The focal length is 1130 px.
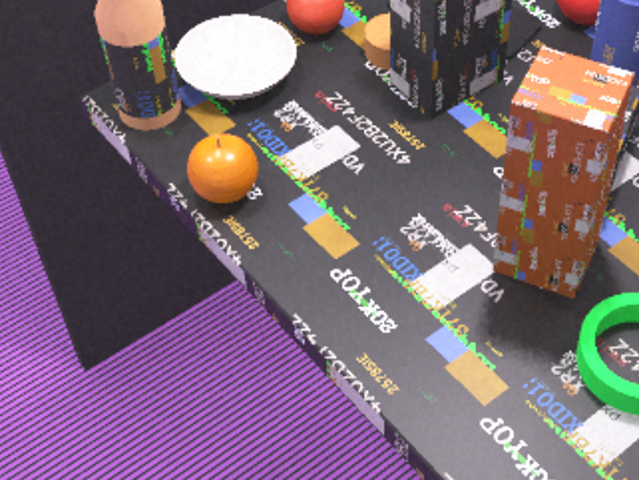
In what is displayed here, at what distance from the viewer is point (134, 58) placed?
99.5cm

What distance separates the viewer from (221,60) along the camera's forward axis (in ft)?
3.650

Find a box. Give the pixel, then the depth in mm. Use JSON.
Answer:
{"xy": [558, 168], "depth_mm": 813}

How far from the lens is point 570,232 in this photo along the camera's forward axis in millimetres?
857

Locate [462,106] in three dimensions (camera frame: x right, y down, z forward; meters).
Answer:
(0.136, -0.127, 1.064)

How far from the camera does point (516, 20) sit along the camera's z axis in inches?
44.40

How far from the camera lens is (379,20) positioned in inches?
43.62

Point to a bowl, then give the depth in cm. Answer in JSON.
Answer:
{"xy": [235, 56], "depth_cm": 111.5}

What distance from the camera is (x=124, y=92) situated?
1030 mm

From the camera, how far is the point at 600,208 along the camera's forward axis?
34.51 inches

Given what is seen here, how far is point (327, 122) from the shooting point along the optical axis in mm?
1058

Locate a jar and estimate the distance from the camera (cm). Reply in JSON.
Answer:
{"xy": [634, 12], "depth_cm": 95.7}
